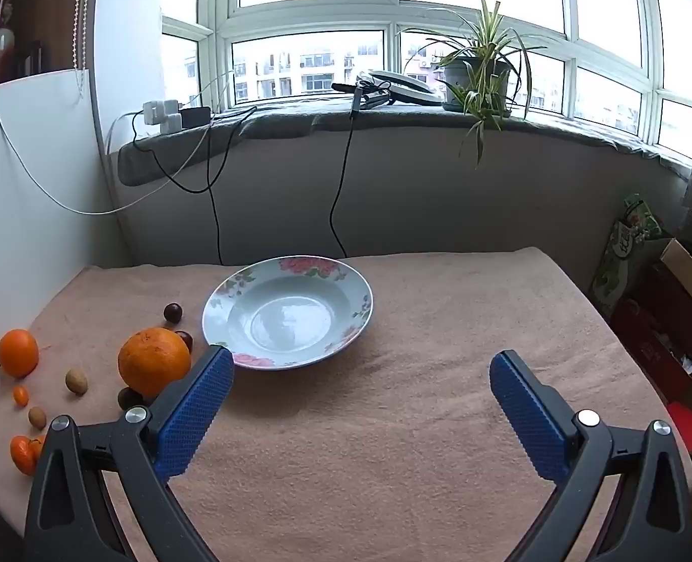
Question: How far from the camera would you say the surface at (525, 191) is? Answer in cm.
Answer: 52.4cm

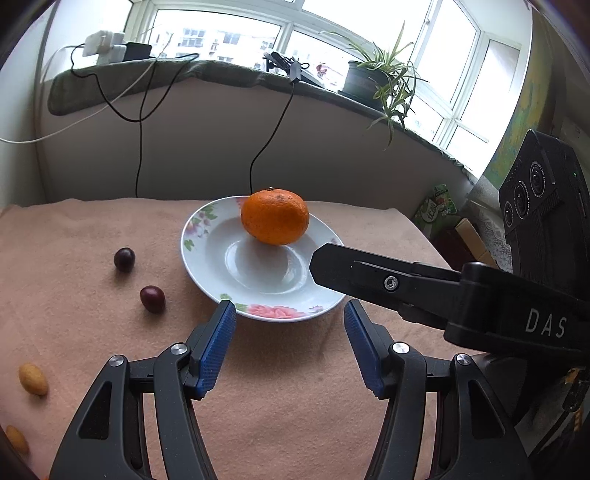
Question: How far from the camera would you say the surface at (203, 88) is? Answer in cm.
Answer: 29.7cm

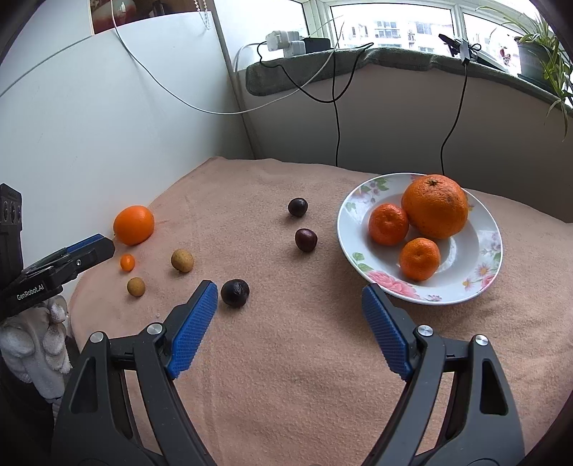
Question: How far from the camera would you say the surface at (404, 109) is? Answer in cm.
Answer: 32.8cm

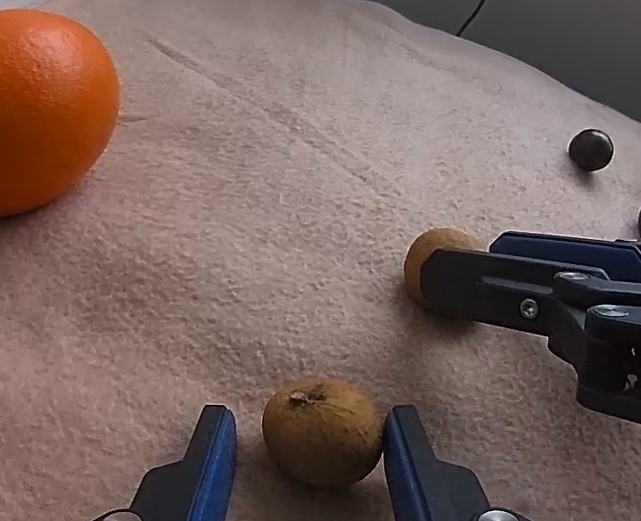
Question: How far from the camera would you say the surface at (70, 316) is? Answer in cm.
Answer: 13.2cm

